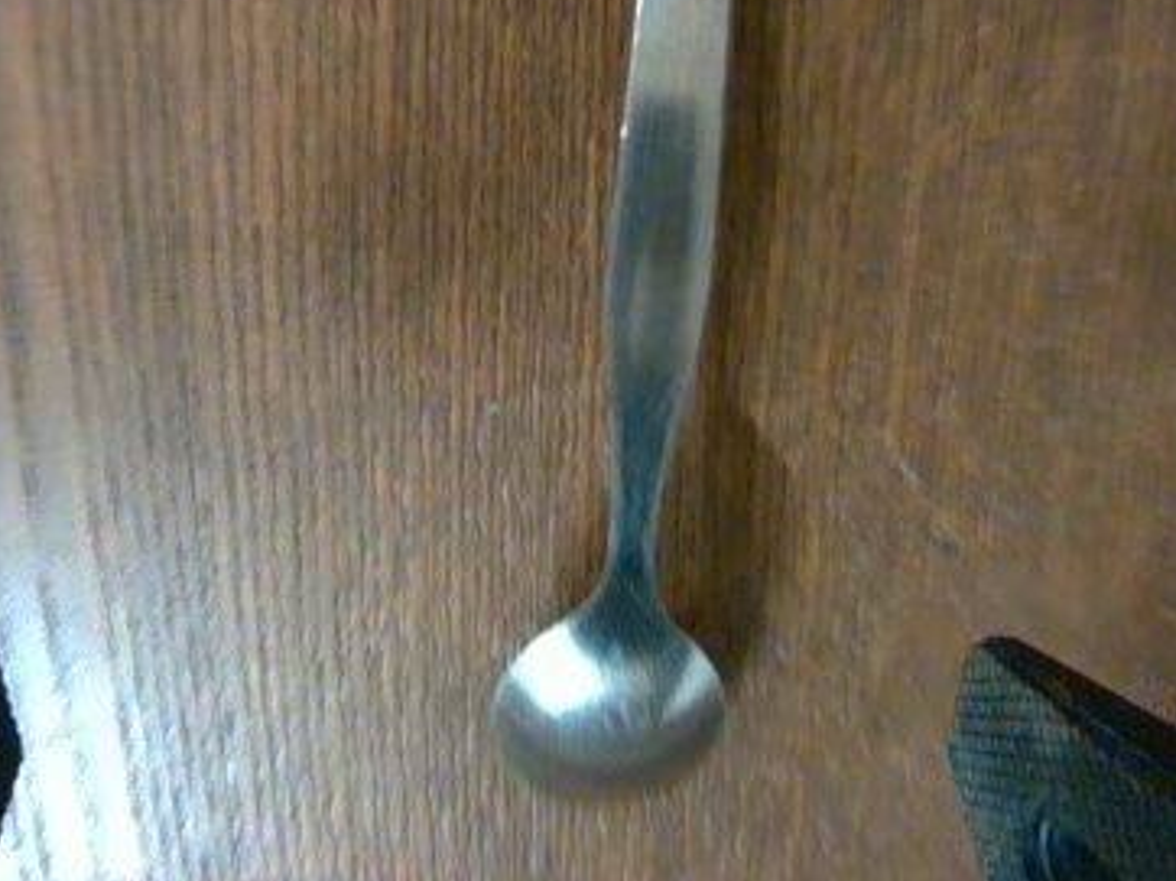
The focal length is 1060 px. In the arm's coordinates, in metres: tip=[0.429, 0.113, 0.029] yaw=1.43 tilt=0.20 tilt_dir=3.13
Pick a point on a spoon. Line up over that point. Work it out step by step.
Spoon: at (612, 694)
Going straight down, the gripper lands at: (491, 520)
Offset right in the picture ≈ 0.015 m
Offset up in the picture ≈ -0.022 m
Picture right, in the arm's axes = (cos(yaw), sin(yaw)) = (cos(1.43), sin(1.43)) = (0.140, 0.990)
Picture up, in the arm's axes = (-sin(yaw), cos(yaw)) = (-0.990, 0.140)
Move = offset right × picture right + offset up × picture up = 0.015 × (0.140, 0.990) + (-0.022) × (-0.990, 0.140) = (0.024, 0.012) m
Goal = tip + move = (0.429, 0.113) + (0.024, 0.012) = (0.453, 0.125) m
Distance to move = √(0.024² + 0.012²) = 0.027 m
Lined up before the move (within 0.02 m)? 0.027 ≥ 0.02, so no
